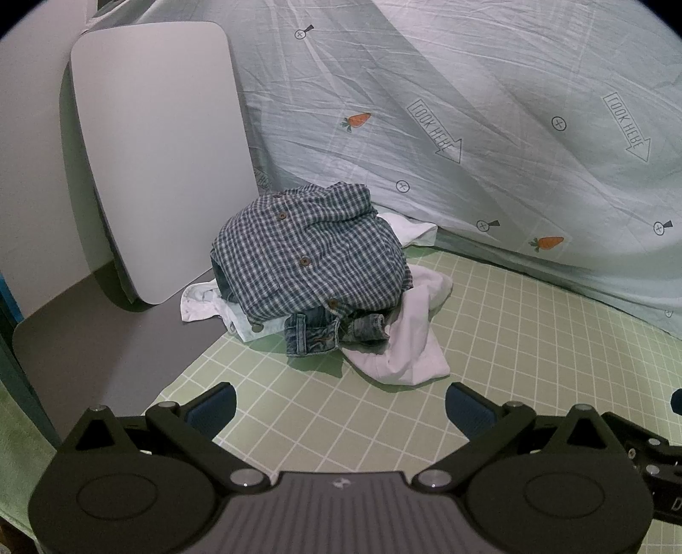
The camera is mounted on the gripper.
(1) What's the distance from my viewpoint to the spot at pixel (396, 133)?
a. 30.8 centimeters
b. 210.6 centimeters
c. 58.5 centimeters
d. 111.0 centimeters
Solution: c
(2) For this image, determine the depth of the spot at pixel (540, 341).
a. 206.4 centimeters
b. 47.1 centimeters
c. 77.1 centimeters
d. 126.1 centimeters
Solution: b
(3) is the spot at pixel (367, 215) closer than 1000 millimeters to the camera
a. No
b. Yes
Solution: b
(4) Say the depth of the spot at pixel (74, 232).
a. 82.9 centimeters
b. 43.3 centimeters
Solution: b
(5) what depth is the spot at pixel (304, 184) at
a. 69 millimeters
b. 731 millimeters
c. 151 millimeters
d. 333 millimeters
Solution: b
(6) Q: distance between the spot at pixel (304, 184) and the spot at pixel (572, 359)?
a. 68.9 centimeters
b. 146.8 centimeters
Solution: a
